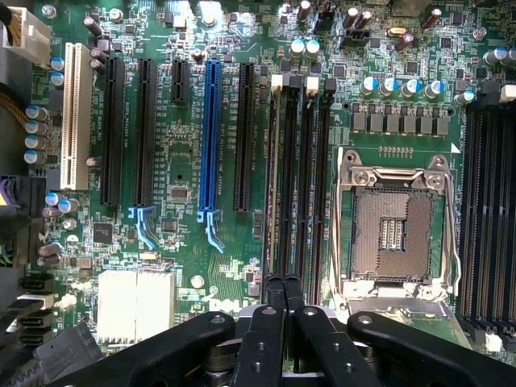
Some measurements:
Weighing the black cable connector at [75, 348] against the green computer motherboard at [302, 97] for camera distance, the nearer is the black cable connector.
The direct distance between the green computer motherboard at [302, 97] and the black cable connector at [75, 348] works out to 18 centimeters.
